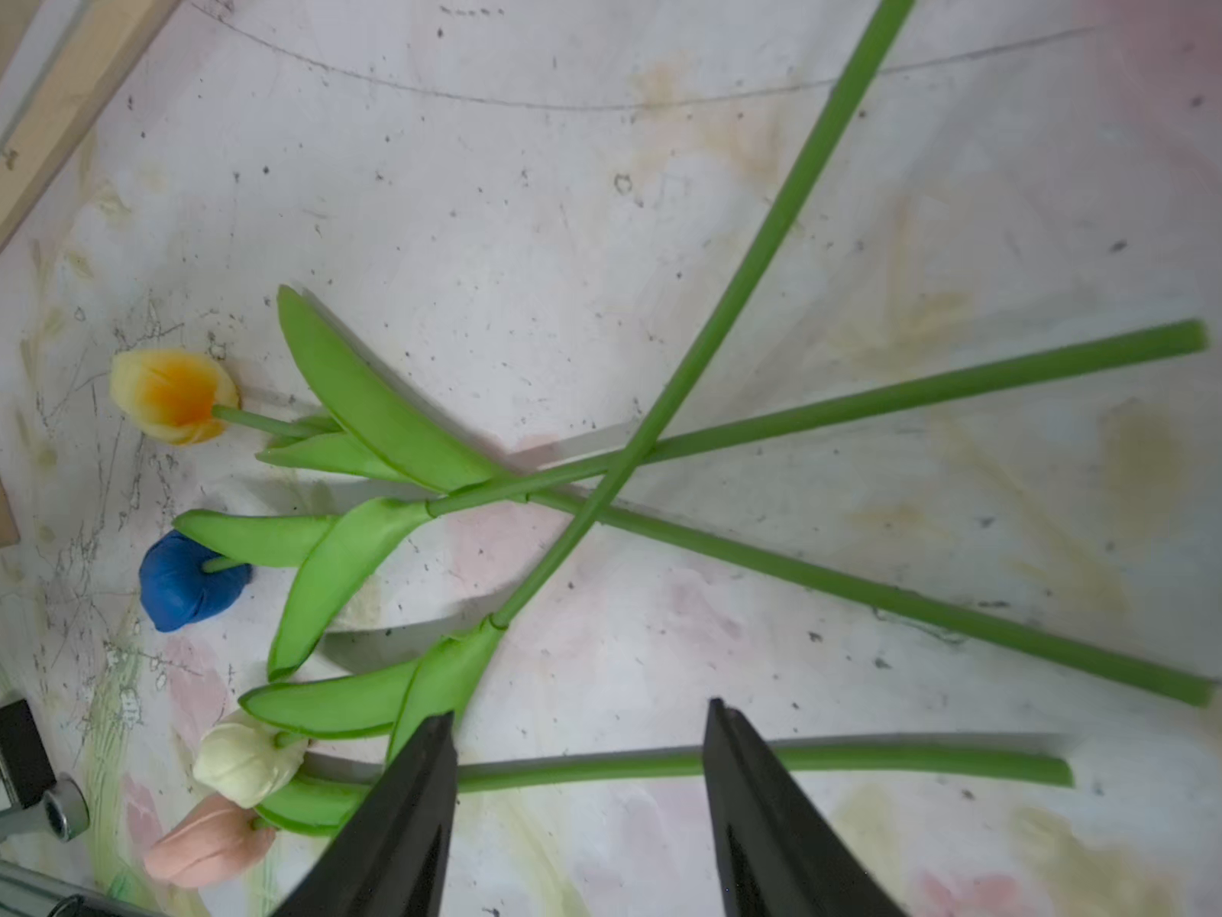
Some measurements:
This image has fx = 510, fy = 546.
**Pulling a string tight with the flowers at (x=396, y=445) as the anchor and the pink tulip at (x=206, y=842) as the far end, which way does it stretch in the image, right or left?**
Left

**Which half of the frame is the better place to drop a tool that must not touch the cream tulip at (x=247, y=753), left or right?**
Right

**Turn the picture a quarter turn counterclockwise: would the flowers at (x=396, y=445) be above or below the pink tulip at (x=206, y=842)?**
Above

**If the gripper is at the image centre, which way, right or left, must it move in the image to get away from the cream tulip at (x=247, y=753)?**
Right

